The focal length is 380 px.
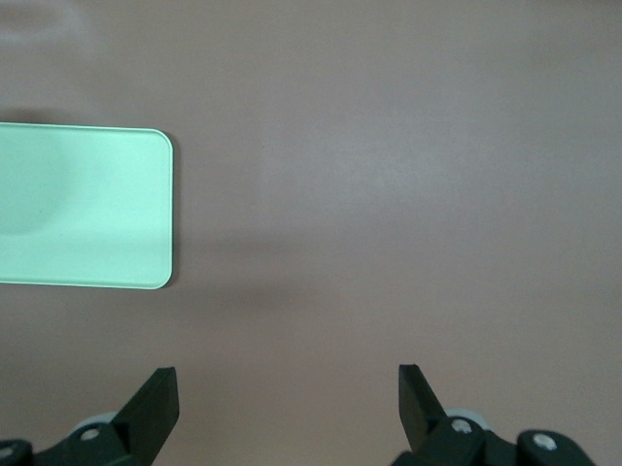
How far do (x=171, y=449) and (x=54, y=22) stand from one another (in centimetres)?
74.7

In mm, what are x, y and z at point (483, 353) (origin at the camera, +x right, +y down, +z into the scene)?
(296, 208, 651)

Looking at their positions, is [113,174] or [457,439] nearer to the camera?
[457,439]

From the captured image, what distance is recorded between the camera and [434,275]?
638 mm

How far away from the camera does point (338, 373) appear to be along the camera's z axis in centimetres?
65.5

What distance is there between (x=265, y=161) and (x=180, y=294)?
270mm

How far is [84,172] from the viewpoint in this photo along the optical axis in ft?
2.03

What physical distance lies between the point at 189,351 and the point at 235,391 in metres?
0.11

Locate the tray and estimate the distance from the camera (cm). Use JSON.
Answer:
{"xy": [84, 204], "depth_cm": 62.5}

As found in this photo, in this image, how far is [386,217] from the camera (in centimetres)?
62.8

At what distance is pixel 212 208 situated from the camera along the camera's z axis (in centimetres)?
62.8

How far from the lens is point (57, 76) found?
1.992 ft

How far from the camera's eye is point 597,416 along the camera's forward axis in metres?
0.66

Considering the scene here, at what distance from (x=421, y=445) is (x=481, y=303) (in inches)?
23.36

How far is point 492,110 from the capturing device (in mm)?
610

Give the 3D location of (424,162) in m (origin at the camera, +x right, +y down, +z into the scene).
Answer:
(0.183, -0.119, 0.619)

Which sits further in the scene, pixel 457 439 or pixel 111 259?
pixel 111 259

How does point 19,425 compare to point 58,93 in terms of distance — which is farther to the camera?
point 19,425
